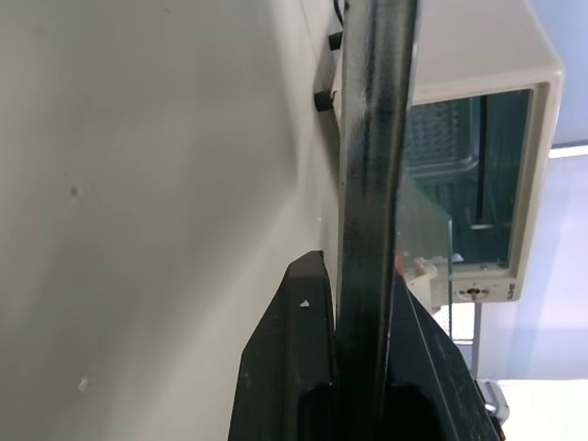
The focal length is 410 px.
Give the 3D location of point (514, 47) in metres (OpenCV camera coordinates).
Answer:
(0.173, -0.136, 0.318)

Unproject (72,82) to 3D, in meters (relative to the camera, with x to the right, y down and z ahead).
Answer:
(-0.058, -0.036, 0.107)

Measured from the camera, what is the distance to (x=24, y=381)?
0.296 ft

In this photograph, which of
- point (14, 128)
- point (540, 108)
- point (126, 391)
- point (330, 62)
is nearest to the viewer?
point (14, 128)

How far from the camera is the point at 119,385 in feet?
0.383

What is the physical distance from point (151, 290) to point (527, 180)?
1.160ft

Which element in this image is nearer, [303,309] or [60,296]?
[303,309]

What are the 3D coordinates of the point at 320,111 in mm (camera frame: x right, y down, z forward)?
(24, -97, 366)

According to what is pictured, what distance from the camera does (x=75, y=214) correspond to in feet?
0.349

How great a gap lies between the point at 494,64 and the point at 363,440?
0.324 meters

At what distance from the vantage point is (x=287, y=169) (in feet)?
0.920

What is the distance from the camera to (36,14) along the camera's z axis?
3.86 inches

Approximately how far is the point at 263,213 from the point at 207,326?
0.084 meters

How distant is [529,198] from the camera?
38.1 cm

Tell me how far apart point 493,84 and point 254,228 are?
0.227 metres

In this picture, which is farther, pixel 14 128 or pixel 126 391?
pixel 126 391

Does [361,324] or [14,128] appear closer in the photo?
[361,324]

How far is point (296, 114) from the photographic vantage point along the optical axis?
12.15 inches

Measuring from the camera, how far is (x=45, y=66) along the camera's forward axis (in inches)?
3.93

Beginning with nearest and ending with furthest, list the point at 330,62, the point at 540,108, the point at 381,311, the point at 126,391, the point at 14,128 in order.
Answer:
the point at 381,311 < the point at 14,128 < the point at 126,391 < the point at 540,108 < the point at 330,62

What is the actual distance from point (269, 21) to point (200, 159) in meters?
0.138

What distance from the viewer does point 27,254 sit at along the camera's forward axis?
93 mm
